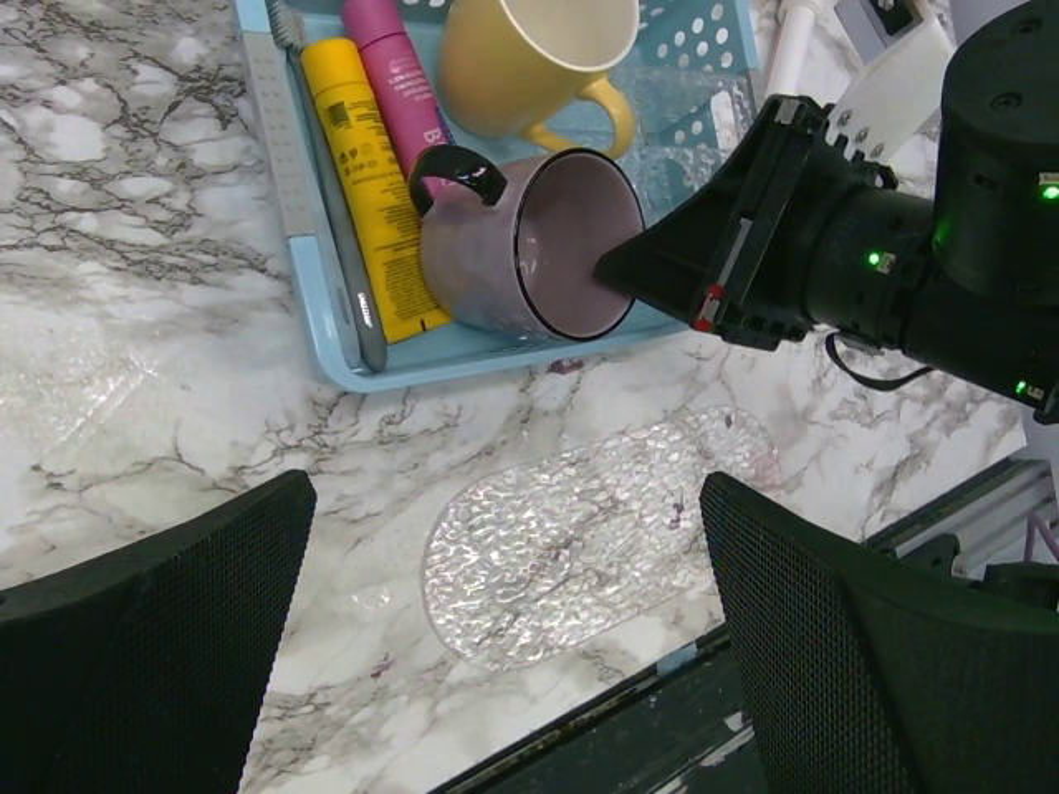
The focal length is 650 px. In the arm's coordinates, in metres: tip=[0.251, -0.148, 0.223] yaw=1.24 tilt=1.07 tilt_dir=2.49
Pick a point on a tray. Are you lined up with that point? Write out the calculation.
Tray: pixel (685, 78)
Going straight down, the gripper lands at: (312, 482)
Error right in the picture ≈ 0.217 m
Error up in the picture ≈ 0.264 m
Picture right, in the arm's axes = (cos(yaw), sin(yaw)) = (cos(1.24), sin(1.24)) = (0.325, 0.946)
Picture up, in the arm's axes = (-sin(yaw), cos(yaw)) = (-0.946, 0.325)
Move = error right × picture right + error up × picture up = 0.217 × (0.325, 0.946) + 0.264 × (-0.946, 0.325) = (-0.179, 0.291) m
Goal = tip + move = (0.251, -0.148) + (-0.179, 0.291) = (0.072, 0.143) m
Distance to move = √((-0.179)² + 0.291²) = 0.342 m
Lined up (within 0.02 m)? 0.342 ≥ 0.02, so no
